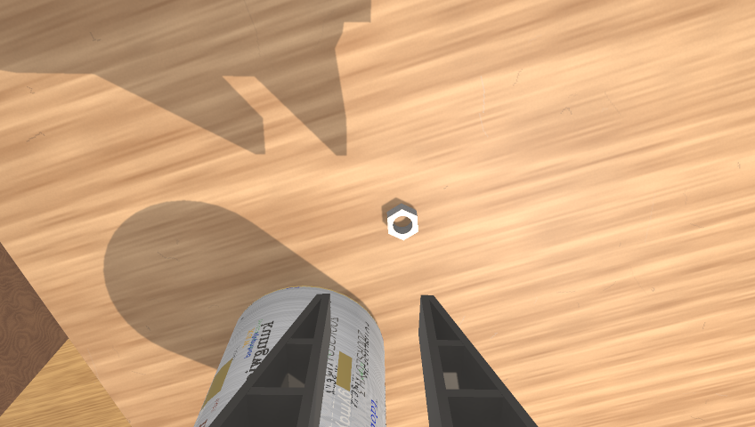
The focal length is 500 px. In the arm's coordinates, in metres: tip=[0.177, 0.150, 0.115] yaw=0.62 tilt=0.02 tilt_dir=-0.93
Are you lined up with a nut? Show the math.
Nut: pixel (402, 230)
Spot straight below the gripper: (375, 209)
Gap right in the image ≈ 0.012 m
Gap up in the image ≈ -0.007 m
Image right, in the arm's axes = (cos(yaw), sin(yaw)) = (cos(0.62), sin(0.62)) = (0.814, 0.581)
Image up, in the arm's axes = (-sin(yaw), cos(yaw)) = (-0.581, 0.814)
Move = gap right · image right + gap up · image up = 0.012 · (0.814, 0.581) + (-0.007) · (-0.581, 0.814) = (0.014, 0.001) m
Goal = tip + move = (0.177, 0.150) + (0.014, 0.001) = (0.191, 0.151) m
Distance to move = √(0.014² + 0.001²) = 0.014 m
Lined up (within 0.02 m)? 0.014 < 0.02, so yes
